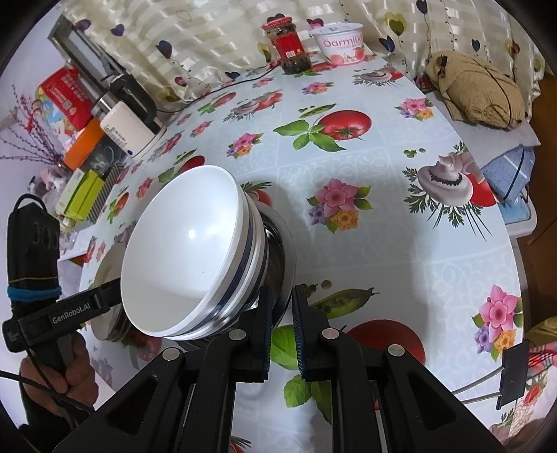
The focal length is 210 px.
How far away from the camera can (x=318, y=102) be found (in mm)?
271

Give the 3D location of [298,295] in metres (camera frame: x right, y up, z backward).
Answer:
(0.010, -0.029, -0.105)

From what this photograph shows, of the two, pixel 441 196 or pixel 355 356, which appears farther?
pixel 441 196

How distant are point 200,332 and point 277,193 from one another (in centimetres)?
15.5

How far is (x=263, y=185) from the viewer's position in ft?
0.752

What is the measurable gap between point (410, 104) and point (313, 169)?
17.4 centimetres

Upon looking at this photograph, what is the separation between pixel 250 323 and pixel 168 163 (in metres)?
0.396

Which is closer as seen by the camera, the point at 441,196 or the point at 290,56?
the point at 441,196

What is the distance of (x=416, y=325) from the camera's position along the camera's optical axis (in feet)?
0.377

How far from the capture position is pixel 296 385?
0.421 ft

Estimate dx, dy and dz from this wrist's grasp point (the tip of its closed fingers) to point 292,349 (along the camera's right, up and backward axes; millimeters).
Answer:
(9, -46, -13)

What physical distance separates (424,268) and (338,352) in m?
0.108

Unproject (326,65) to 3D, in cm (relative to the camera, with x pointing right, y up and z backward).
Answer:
(10.2, 36.7, -34.2)

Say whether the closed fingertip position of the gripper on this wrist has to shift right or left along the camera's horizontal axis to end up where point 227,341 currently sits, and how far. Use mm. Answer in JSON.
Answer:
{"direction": "left", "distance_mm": 20}

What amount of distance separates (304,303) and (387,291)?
75 millimetres

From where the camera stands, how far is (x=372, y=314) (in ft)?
0.433

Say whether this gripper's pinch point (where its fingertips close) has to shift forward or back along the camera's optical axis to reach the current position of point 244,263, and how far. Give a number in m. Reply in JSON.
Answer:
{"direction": "back", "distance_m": 0.032}

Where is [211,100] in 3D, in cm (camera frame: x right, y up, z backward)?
(-17.6, 36.2, -46.7)

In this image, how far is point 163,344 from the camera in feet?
0.619

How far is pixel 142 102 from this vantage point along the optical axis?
38.3cm

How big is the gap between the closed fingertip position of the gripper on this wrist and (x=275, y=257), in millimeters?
24

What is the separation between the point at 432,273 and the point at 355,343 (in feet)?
0.331

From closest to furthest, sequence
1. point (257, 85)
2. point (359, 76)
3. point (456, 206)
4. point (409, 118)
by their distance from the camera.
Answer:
point (456, 206), point (409, 118), point (359, 76), point (257, 85)

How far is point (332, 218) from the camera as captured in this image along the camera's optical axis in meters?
0.178

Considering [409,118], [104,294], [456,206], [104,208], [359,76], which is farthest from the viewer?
[104,208]

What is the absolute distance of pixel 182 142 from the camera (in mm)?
392
